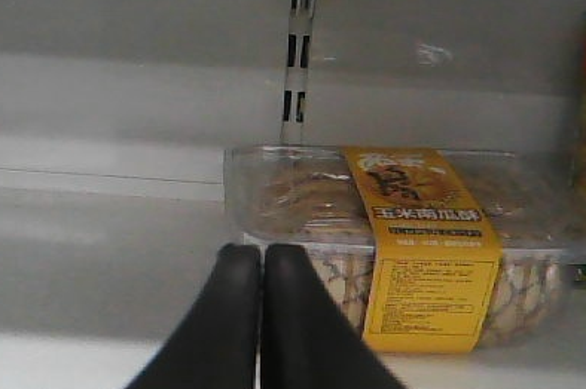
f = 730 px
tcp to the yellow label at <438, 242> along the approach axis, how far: 10.5 inches
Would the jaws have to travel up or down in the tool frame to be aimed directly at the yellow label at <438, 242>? down
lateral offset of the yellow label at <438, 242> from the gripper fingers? right by 4.1 inches
